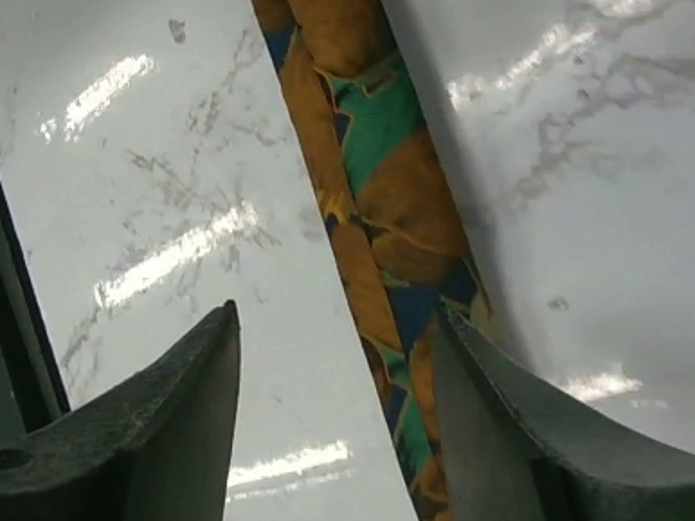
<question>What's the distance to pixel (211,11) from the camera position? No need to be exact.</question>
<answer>roughly 25 centimetres</answer>
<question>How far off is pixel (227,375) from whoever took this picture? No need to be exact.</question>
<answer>roughly 13 centimetres</answer>
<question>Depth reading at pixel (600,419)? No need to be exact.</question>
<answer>roughly 9 centimetres</answer>
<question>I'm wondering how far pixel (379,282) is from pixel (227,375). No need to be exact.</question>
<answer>roughly 9 centimetres</answer>
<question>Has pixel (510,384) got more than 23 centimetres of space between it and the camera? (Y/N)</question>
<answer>N</answer>
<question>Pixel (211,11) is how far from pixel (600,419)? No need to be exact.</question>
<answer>roughly 21 centimetres</answer>
